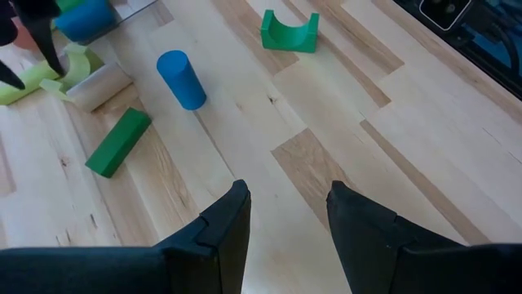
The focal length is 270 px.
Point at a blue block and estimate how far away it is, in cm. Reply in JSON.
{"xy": [84, 23], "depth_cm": 32.0}
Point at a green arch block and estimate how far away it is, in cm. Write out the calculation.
Location: (285, 37)
Endpoints: (261, 29), (317, 33)
Span in pixels = √((317 − 261)² + (33 − 29)²) = 56 px
Actual span ≈ 6.0 cm
Distance = focal length × actual span ÷ span in pixels = 270 × 6.0 ÷ 56 = 28.9 cm
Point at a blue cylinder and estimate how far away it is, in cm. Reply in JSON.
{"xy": [173, 65], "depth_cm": 23.6}
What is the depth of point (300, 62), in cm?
29.7
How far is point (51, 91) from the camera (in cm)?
29.2
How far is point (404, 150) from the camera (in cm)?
24.9
